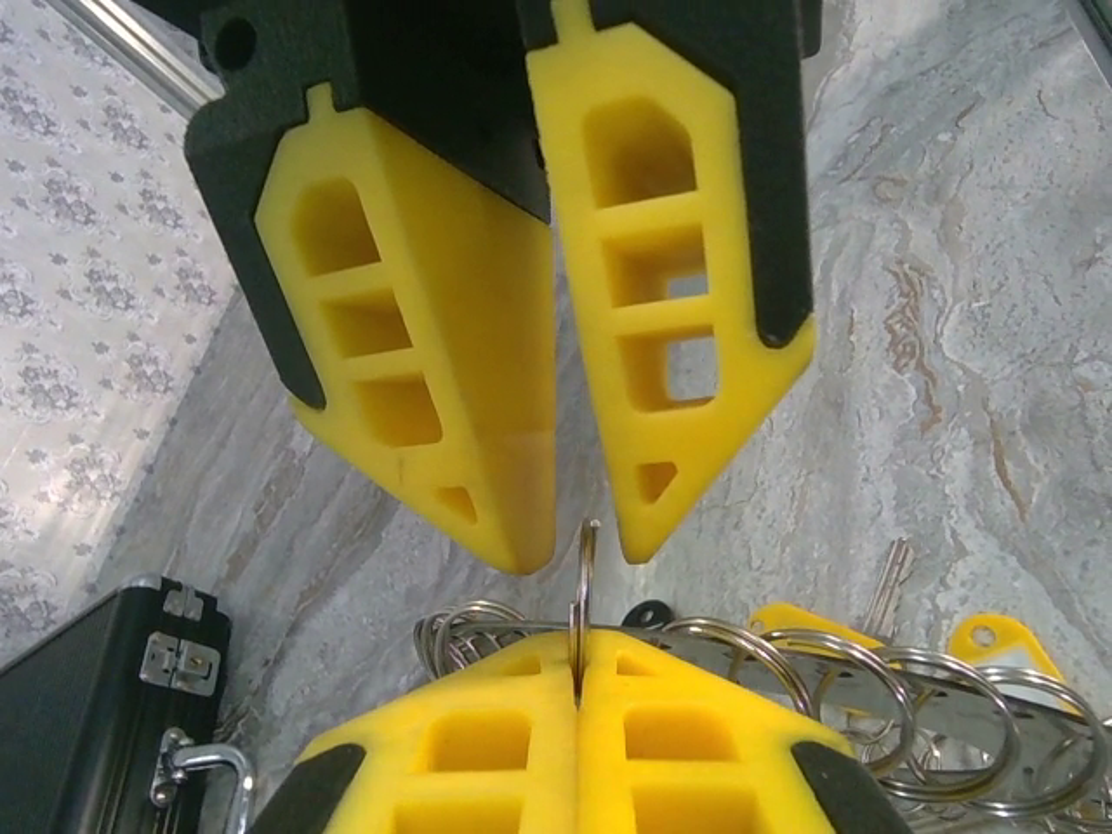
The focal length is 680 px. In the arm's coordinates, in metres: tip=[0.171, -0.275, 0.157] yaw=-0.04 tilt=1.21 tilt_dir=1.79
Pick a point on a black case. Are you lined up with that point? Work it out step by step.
Black case: pixel (91, 699)
Spot straight below the gripper: (876, 817)
Error right in the picture ≈ -0.334 m
Error up in the picture ≈ 0.069 m
Picture right, in the arm's axes = (cos(yaw), sin(yaw)) = (cos(-0.04), sin(-0.04)) = (0.999, -0.040)
Picture up, in the arm's axes = (-sin(yaw), cos(yaw)) = (0.040, 0.999)
Move = error right × picture right + error up × picture up = -0.334 × (0.999, -0.040) + 0.069 × (0.040, 0.999) = (-0.331, 0.082) m
Target = tip + move = (0.171, -0.275) + (-0.331, 0.082) = (-0.160, -0.193) m
Length of the move = √((-0.331)² + 0.082²) = 0.341 m
Lined up (within 0.02 m)? 0.341 ≥ 0.02, so no
